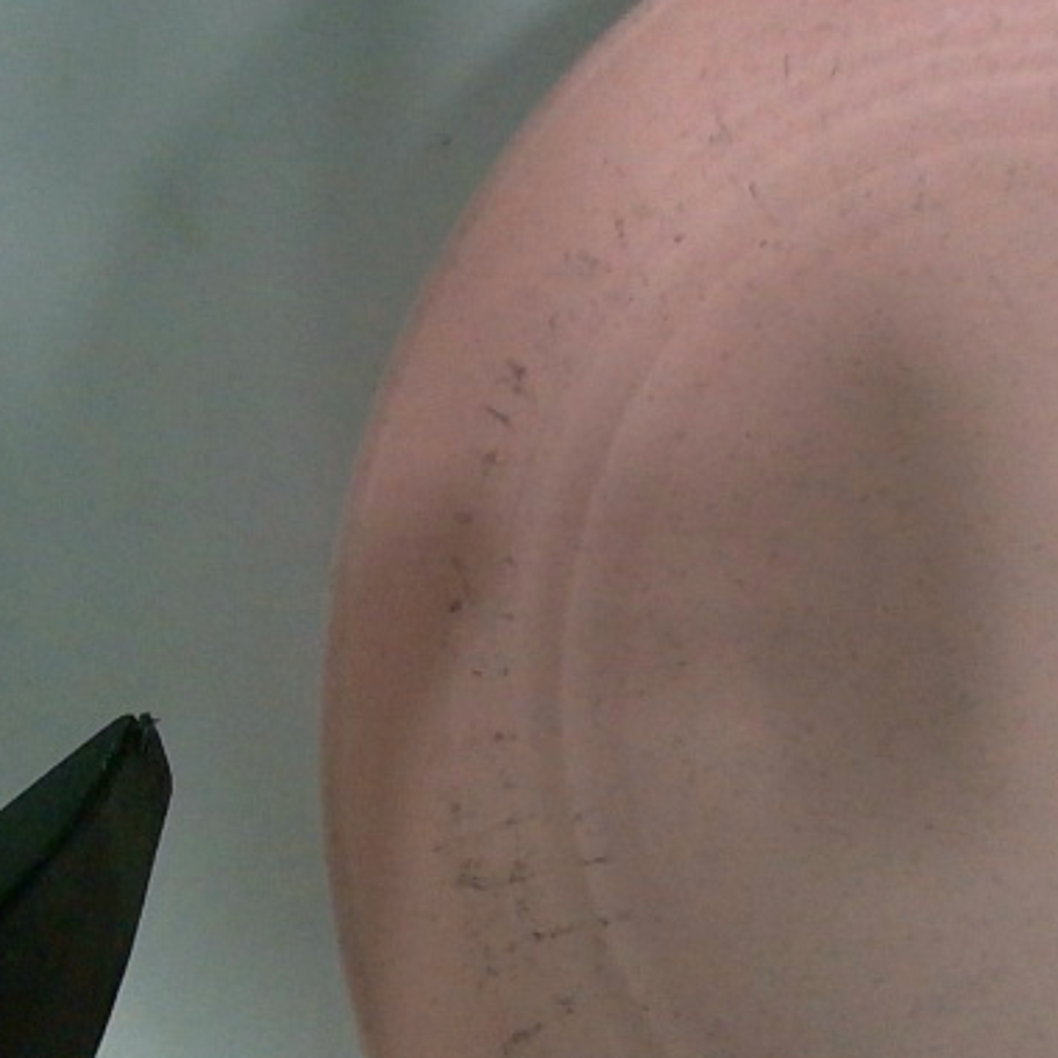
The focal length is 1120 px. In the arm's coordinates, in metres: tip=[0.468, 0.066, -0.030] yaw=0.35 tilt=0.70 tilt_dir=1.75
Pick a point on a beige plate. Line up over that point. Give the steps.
Beige plate: at (881, 405)
Going straight down, the gripper lands at: (521, 714)
Gap right in the picture ≈ 0.049 m
Gap up in the picture ≈ 0.042 m
Picture right, in the arm's axes = (cos(yaw), sin(yaw)) = (cos(0.35), sin(0.35)) = (0.939, 0.343)
Picture up, in the arm's axes = (-sin(yaw), cos(yaw)) = (-0.343, 0.939)
Move = gap right * picture right + gap up * picture up = 0.049 * (0.939, 0.343) + 0.042 * (-0.343, 0.939) = (0.032, 0.056) m
New position = tip + move = (0.468, 0.066) + (0.032, 0.056) = (0.500, 0.122) m
Distance to move = sqrt(0.032^2 + 0.056^2) = 0.064 m
Lined up before the move (within 0.02 m)? 0.064 >= 0.02, so no
